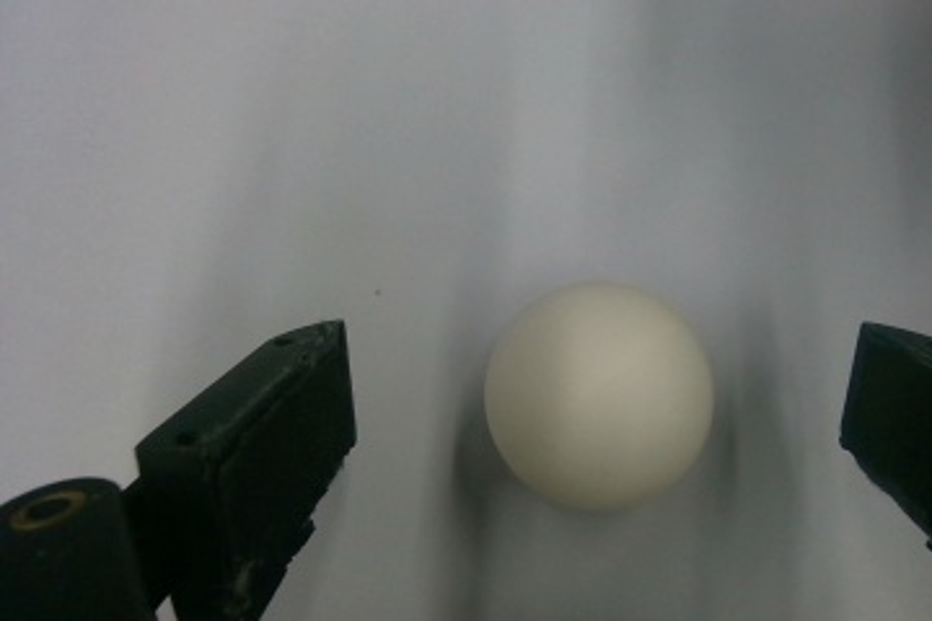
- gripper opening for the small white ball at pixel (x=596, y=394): 3.9 cm
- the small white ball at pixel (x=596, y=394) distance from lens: 8.7 cm
